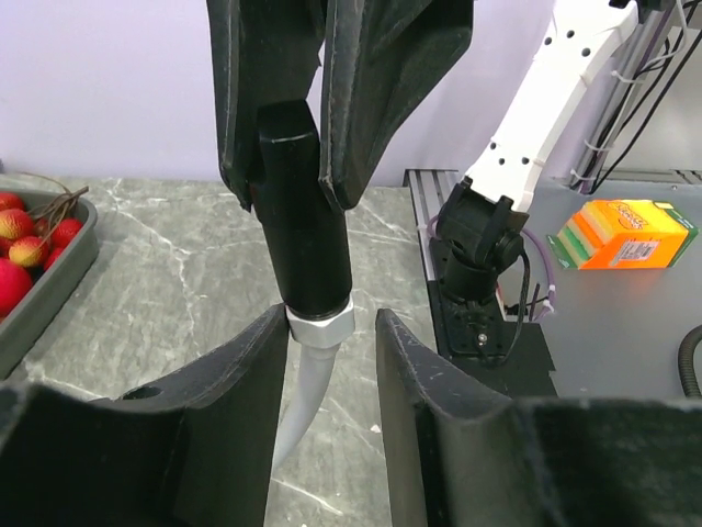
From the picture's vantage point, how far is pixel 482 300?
512 millimetres

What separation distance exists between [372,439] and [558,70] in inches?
14.95

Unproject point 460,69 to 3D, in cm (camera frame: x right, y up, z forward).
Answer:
(16.7, 29.6, 64.4)

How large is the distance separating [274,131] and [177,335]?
0.437 m

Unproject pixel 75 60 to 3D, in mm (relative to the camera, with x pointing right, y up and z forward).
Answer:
(-409, 305, 632)

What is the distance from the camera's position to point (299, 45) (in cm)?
12.8

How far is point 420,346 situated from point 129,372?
0.430m

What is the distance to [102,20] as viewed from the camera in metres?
0.595

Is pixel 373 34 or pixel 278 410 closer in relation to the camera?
pixel 373 34

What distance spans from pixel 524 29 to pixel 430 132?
0.196 m

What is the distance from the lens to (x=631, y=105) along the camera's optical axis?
641 millimetres

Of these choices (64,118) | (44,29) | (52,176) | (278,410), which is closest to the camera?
(278,410)

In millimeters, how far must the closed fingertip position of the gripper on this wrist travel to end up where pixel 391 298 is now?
395

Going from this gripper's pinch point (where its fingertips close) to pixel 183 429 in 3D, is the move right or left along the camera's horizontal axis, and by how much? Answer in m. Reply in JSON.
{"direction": "left", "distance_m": 0.016}

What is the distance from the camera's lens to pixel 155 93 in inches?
26.16

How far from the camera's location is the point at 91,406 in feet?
0.133

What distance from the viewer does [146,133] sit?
2.325 feet

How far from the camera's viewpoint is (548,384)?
1.475 feet

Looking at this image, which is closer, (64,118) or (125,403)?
(125,403)

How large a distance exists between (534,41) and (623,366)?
0.460 m

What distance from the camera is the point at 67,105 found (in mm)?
679

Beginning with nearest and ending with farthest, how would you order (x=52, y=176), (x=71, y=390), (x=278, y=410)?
(x=278, y=410)
(x=71, y=390)
(x=52, y=176)

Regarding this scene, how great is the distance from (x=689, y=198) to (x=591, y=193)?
0.175 metres

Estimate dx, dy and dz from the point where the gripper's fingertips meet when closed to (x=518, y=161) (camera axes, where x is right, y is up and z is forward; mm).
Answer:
(167, 117, 260)

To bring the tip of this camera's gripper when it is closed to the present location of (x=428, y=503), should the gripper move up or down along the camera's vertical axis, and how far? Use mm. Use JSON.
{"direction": "down", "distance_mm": 17}

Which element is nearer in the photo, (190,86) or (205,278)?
(205,278)

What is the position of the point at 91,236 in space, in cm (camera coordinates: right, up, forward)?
(-32.6, 3.7, 53.8)
